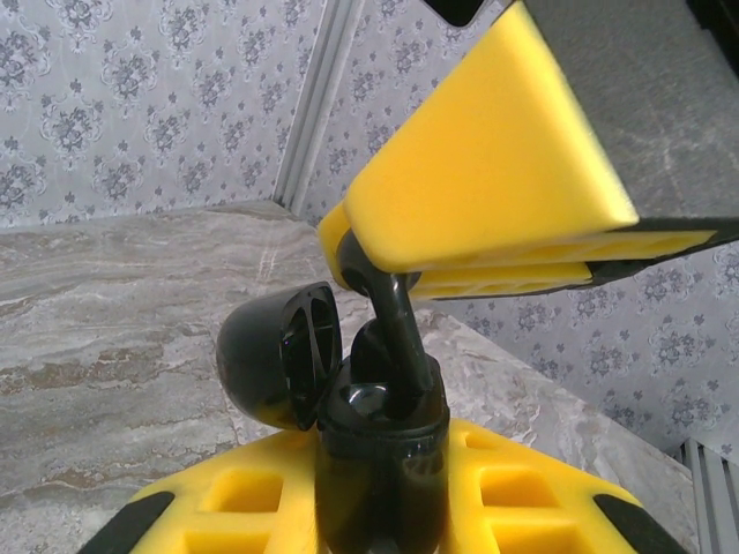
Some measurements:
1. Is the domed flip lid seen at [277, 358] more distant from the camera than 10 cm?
no
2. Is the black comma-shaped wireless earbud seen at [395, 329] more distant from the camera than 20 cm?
no
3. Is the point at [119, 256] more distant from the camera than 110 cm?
no
